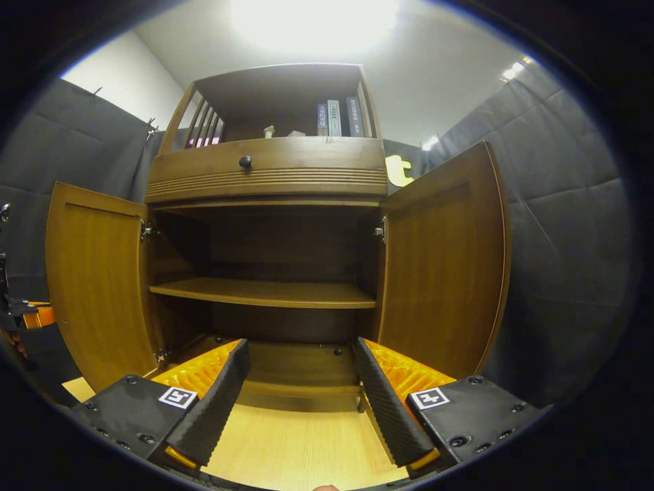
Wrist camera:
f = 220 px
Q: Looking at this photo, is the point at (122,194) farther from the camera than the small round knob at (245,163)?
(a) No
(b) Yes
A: (b)
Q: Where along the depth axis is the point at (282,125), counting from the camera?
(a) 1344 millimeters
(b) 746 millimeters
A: (b)
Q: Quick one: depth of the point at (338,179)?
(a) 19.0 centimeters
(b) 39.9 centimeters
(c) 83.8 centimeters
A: (b)
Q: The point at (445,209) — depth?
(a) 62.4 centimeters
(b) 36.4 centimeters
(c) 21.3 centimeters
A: (c)
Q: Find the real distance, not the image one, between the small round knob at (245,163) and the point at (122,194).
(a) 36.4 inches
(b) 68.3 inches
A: (a)
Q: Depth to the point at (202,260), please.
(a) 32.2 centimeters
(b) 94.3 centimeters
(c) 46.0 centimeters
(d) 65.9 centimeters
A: (d)
